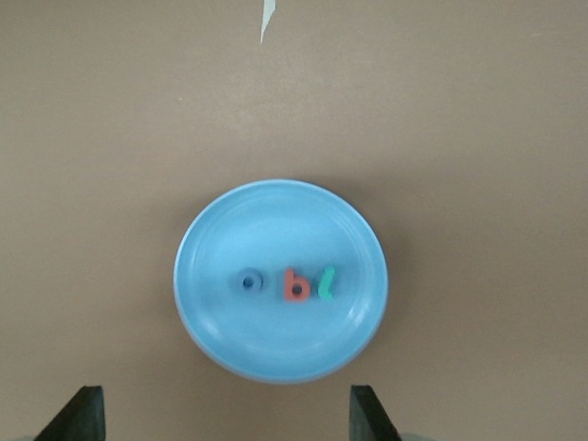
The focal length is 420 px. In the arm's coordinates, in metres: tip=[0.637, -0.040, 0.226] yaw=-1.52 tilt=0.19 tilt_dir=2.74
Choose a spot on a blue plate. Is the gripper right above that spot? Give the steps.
Blue plate: pixel (276, 324)
Spot straight below the gripper: (264, 238)
Offset right in the picture ≈ 0.012 m
Offset up in the picture ≈ -0.087 m
Picture right, in the arm's axes = (cos(yaw), sin(yaw)) = (cos(-1.52), sin(-1.52)) = (0.051, -0.999)
Picture up, in the arm's axes = (-sin(yaw), cos(yaw)) = (0.999, 0.051)
Move = offset right × picture right + offset up × picture up = 0.012 × (0.051, -0.999) + (-0.087) × (0.999, 0.051) = (-0.086, -0.016) m
Goal = tip + move = (0.637, -0.040) + (-0.086, -0.016) = (0.551, -0.056) m
Distance to move = √((-0.086)² + (-0.016)²) = 0.087 m
Lined up (within 0.02 m)? 0.087 ≥ 0.02, so no
